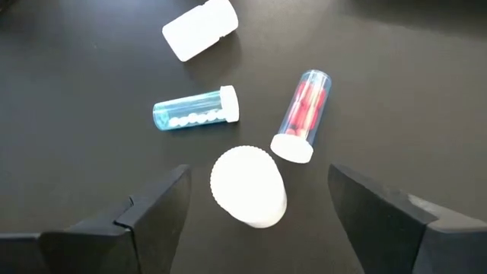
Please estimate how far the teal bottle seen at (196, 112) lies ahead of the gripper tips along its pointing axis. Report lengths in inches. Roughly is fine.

3 in

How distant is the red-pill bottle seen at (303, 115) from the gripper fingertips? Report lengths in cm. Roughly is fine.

7 cm

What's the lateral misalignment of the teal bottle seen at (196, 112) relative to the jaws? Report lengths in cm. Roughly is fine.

Left by 4 cm

